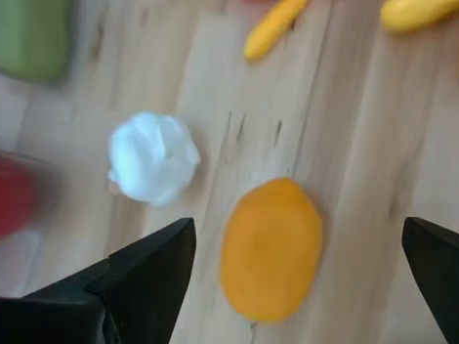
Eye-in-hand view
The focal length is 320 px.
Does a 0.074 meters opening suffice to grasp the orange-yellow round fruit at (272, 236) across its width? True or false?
True
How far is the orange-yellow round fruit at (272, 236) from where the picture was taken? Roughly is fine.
It's 16 centimeters away.
